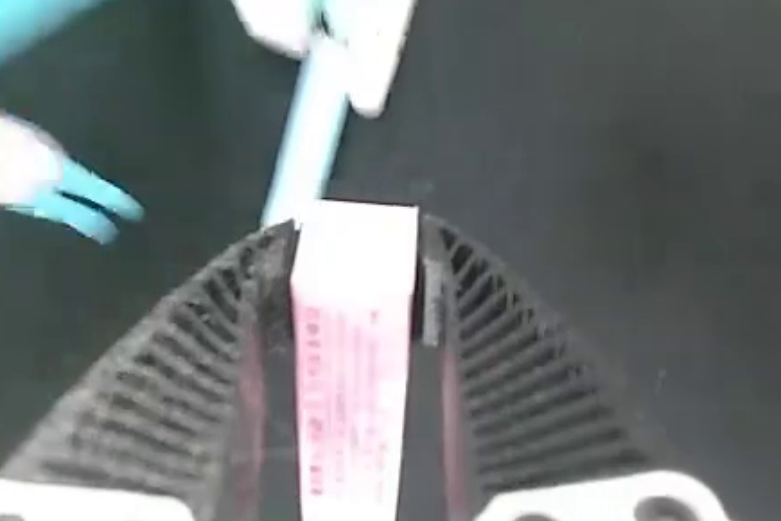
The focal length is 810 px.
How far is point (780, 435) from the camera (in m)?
0.277
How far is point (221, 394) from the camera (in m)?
0.093
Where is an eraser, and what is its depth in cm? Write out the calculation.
Position in the image: (351, 376)
Edge pixels: (294, 365), (407, 372)
Size in pixels = sqrt((407 - 294)^2 + (372 - 365)^2) = 113 px
Real size: about 1.8 cm
Distance = focal length * real size / size in pixels = 810 * 1.8 / 113 = 12.9 cm
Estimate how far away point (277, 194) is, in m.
0.264
